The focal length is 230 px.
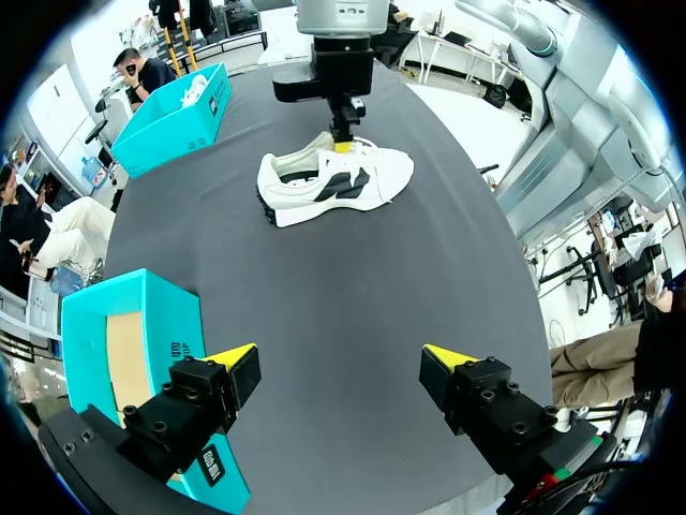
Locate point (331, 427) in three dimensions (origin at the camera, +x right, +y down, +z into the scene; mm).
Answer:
(-14, 240, 268)

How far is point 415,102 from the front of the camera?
58.1cm

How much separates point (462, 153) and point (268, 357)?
0.640m

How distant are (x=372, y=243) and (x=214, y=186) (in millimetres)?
347

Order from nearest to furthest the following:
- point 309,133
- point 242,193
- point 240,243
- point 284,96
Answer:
point 284,96
point 240,243
point 242,193
point 309,133

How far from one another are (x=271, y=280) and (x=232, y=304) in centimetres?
7.6

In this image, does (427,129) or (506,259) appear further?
(427,129)

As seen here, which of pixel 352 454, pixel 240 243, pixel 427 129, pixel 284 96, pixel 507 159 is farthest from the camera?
pixel 507 159

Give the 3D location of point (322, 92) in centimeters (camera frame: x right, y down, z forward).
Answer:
(-2.2, -19.3, 20.4)

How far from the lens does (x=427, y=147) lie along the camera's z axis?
19.09 inches

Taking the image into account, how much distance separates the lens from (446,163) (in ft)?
1.537

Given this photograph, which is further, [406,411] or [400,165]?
[400,165]

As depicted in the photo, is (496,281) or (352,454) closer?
(352,454)

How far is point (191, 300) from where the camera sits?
0.295 meters

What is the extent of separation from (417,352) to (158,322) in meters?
0.361

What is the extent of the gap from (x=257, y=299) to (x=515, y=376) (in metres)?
0.491

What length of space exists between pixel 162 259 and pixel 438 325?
1.702ft

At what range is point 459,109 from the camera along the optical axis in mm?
1933

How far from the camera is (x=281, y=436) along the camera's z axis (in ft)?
0.840

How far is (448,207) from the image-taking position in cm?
41.7

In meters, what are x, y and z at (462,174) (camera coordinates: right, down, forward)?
(0.293, -0.214, 0.461)

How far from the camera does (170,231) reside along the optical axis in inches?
14.33

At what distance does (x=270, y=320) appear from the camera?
0.322 metres
